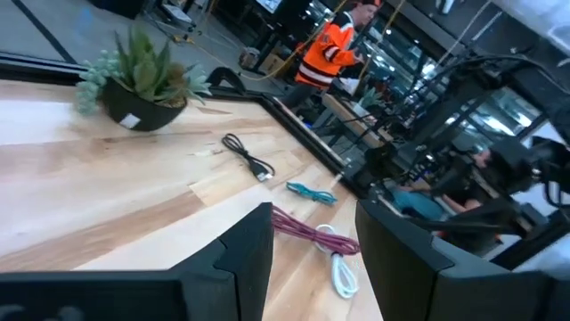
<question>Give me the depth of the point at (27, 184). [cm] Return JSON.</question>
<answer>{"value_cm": 23.3}</answer>
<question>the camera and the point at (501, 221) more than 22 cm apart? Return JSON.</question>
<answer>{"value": true}</answer>
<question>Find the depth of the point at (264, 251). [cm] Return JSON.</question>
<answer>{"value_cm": 8.3}</answer>
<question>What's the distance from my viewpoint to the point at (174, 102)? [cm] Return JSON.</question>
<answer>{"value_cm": 36.7}</answer>
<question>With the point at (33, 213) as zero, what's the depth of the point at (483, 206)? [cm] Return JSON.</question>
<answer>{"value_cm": 22.4}</answer>
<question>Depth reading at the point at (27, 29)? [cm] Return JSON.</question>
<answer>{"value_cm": 175.6}</answer>
